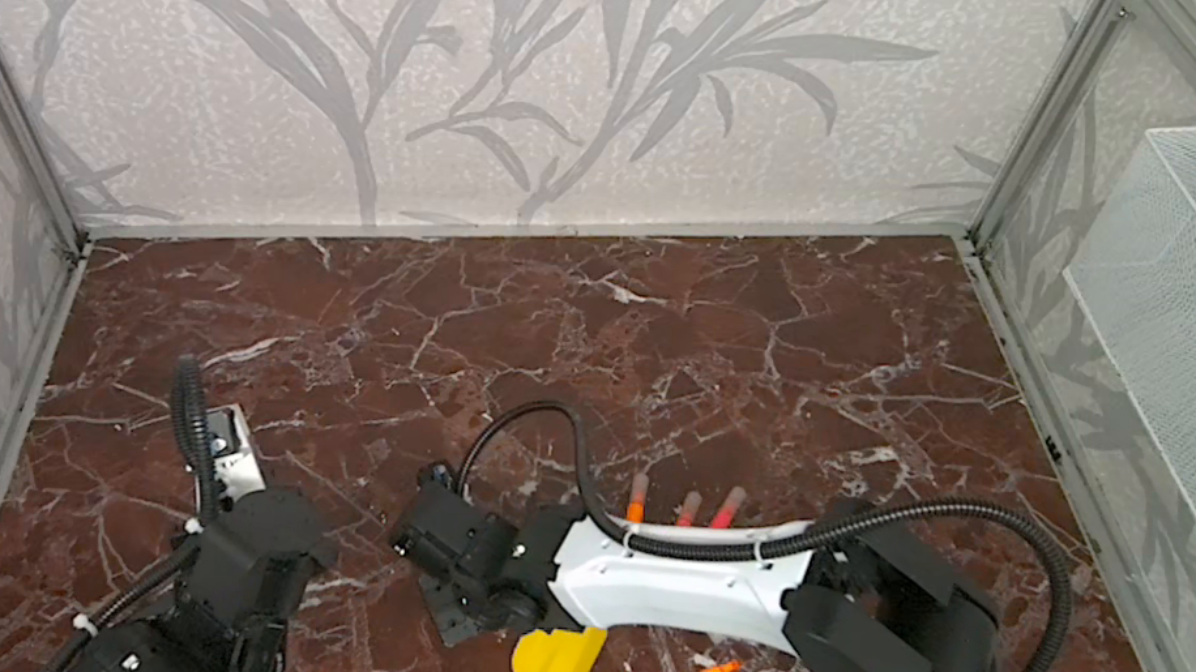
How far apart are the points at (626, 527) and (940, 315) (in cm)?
72.7
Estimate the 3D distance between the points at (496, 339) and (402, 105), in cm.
30.0
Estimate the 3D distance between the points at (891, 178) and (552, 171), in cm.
43.5
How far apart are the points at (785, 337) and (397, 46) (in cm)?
56.3
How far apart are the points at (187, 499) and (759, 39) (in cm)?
79.5
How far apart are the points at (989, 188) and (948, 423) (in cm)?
35.1
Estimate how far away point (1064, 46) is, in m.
1.071
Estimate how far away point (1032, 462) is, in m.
1.033
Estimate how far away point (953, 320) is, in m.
1.161
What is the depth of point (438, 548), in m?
0.718
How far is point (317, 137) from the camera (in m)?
1.167
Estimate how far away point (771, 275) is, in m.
1.199
